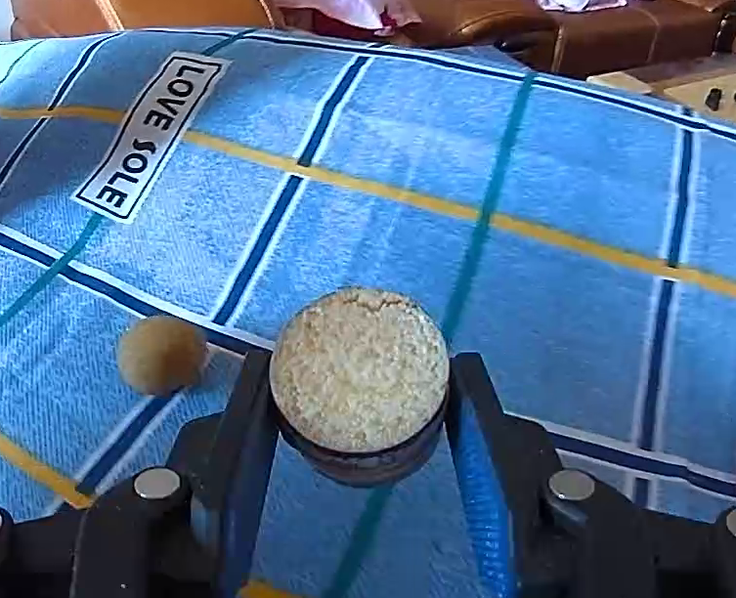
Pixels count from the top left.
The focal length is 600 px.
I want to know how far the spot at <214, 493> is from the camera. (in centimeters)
Approx. 7.7 centimetres
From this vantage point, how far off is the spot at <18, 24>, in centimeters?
Approx. 140.3 centimetres
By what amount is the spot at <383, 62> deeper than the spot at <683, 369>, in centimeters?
Approx. 6.9 centimetres
